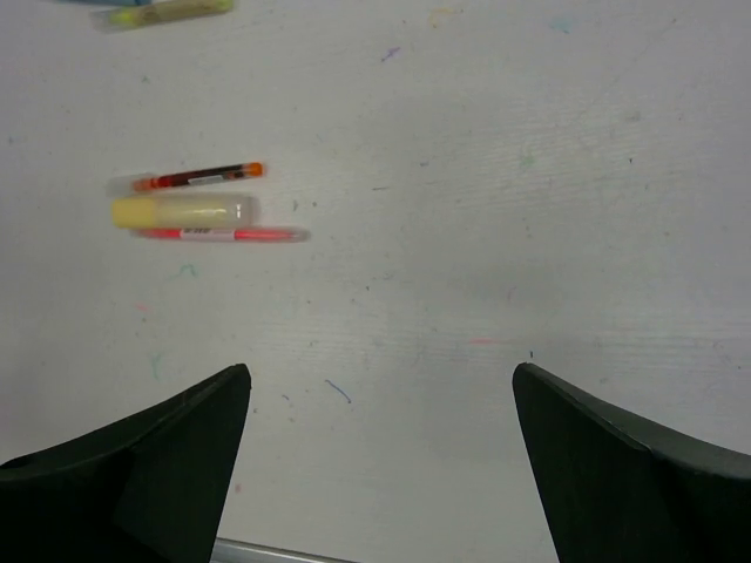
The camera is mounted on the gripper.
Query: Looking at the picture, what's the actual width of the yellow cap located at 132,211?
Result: 0.9 inches
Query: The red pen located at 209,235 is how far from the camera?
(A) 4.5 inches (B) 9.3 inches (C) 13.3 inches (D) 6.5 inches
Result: C
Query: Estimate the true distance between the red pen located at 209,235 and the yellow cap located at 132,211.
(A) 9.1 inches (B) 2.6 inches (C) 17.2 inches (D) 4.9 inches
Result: B
